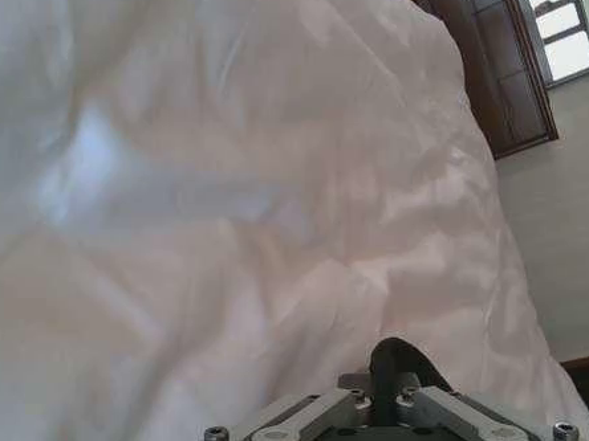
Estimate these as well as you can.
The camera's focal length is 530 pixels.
### Distance of the duvet at <185, 203> from camera < 500 millimetres? Answer in JSON.
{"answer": true}

### What depth would a depth sensor at the camera report for the surface at <265, 261>, in millimeters? Answer in JSON.
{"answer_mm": 264}

### Please tell me whether the surface at <169, 77> or the surface at <81, 319> is farther from the camera. Answer in JSON.
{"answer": "surface at <169, 77>"}

### Which is nearest the camera out of the surface at <587, 319> and the surface at <53, 411>? Answer in JSON.
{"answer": "surface at <53, 411>"}

### What is the true 3D distance from the surface at <265, 261> to the duvet at <185, 203>, in millimeters? Answer in JSON.
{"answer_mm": 57}

### How far does the camera sit from the surface at <3, 326>, in millimeters? Answer in JSON.
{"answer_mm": 148}

### Tell me the distance from the viewpoint to the surface at <41, 70>. Give it in millimeters. Answer in JSON.
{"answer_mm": 157}

